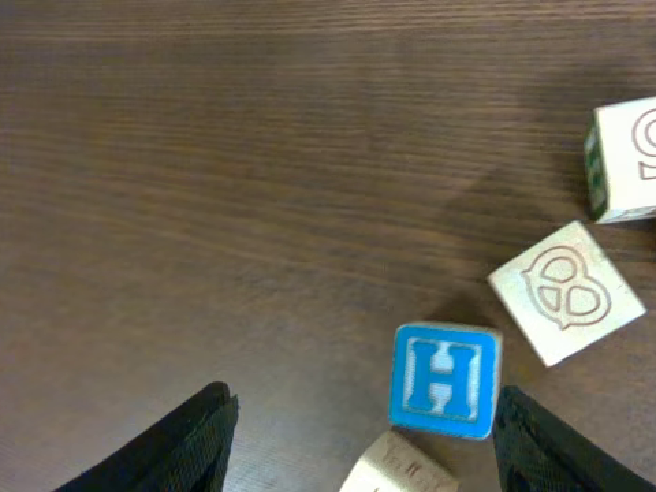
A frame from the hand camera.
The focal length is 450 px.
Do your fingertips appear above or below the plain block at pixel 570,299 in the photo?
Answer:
In the photo, the fingertips are below the plain block at pixel 570,299.
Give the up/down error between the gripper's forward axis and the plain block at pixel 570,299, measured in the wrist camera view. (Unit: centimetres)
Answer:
To bring the jaws onto the plain block at pixel 570,299 vertically in the wrist view, the gripper should travel 0.6 cm up.
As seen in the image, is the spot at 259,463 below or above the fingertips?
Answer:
In the image, the spot at 259,463 is below the fingertips.
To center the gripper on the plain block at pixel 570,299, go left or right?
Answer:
From the hand's current position, the plain block at pixel 570,299 is to the right.
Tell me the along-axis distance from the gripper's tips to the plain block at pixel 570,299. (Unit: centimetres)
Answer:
Along where the gripper points, the separation between its tips and the plain block at pixel 570,299 is 3.5 cm.
